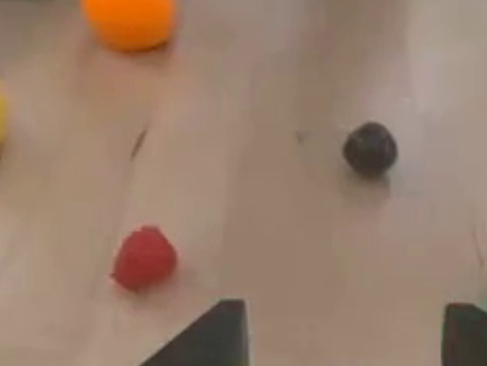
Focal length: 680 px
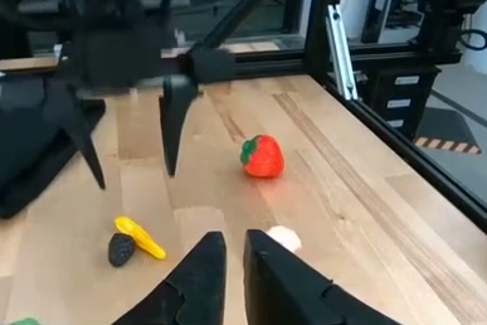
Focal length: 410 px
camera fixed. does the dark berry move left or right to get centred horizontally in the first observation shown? left
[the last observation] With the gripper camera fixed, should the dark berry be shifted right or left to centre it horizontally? right
